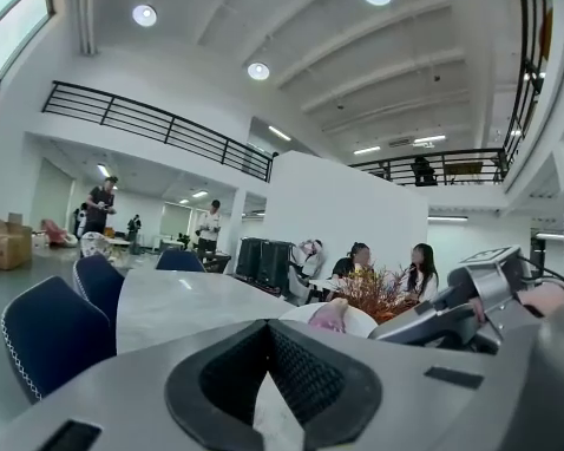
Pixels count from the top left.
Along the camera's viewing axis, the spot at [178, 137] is 370 centimeters out.
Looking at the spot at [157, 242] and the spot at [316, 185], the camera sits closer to the spot at [316, 185].
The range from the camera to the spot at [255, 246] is 396 centimeters.
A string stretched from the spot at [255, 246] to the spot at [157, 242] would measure 416 centimeters.
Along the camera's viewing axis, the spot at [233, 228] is 453 centimeters out.
